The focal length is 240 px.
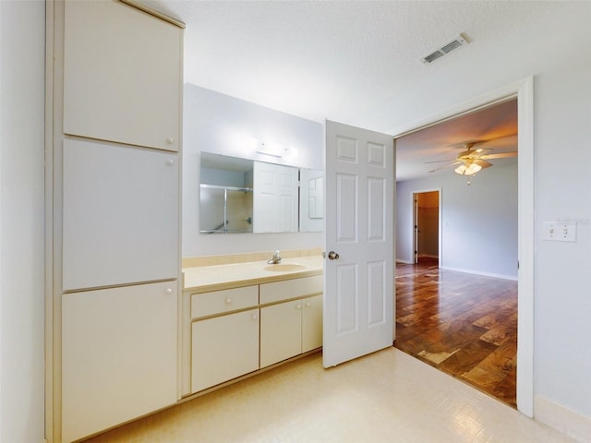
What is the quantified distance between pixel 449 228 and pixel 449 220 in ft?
0.66

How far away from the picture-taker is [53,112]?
3.79 feet

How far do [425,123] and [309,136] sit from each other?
1.22 meters

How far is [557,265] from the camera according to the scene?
139 centimetres

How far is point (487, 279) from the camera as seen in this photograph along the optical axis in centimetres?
493

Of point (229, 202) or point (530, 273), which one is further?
point (229, 202)

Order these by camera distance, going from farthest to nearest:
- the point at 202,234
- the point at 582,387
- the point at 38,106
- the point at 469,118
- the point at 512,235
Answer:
the point at 512,235
the point at 469,118
the point at 202,234
the point at 582,387
the point at 38,106

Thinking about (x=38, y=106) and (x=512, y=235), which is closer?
(x=38, y=106)

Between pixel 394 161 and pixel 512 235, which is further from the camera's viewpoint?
pixel 512 235

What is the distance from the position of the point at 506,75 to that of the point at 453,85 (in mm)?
330

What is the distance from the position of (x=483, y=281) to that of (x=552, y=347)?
13.0 feet

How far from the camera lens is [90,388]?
1.22 meters

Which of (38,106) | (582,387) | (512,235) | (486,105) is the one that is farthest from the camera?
(512,235)

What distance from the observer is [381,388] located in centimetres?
173

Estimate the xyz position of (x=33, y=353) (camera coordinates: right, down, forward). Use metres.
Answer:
(-1.10, 0.56, 1.02)

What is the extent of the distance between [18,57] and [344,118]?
97.9 inches

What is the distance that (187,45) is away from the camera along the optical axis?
1657mm

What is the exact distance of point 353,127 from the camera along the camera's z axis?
205cm

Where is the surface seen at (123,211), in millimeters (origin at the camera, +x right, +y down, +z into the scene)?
(-914, -51, 1289)

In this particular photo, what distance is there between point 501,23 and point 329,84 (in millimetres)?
1152

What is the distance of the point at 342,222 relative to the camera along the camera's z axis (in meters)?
1.99

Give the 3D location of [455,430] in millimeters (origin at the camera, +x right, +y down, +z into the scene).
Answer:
(906, 1182, 1373)

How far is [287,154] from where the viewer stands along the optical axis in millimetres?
2631
